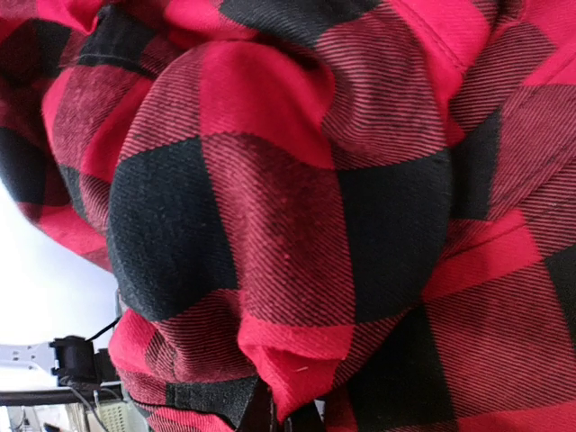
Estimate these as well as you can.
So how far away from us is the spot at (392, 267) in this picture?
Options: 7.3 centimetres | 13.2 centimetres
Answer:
7.3 centimetres
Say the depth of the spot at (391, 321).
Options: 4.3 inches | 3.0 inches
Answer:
3.0 inches
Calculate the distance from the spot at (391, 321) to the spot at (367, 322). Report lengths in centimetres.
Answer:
0.8 centimetres
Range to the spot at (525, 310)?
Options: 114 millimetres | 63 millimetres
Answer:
63 millimetres
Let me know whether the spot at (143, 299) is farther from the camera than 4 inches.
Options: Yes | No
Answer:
No
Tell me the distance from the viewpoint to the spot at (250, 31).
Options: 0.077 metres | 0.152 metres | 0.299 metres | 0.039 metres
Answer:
0.077 metres
